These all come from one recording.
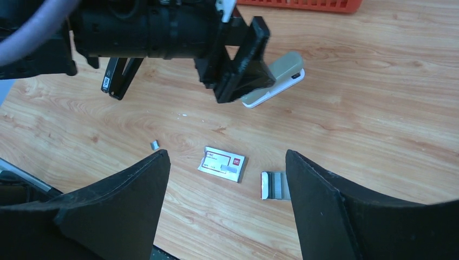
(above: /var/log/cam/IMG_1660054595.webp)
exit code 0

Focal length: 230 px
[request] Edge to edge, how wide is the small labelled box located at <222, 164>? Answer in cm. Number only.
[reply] 3.9
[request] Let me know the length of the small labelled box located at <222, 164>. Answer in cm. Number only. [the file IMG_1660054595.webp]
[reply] 6.7
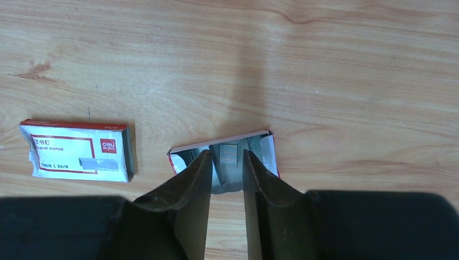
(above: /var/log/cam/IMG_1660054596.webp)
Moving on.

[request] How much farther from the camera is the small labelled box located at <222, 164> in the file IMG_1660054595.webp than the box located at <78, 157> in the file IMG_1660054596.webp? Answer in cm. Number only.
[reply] 19.7
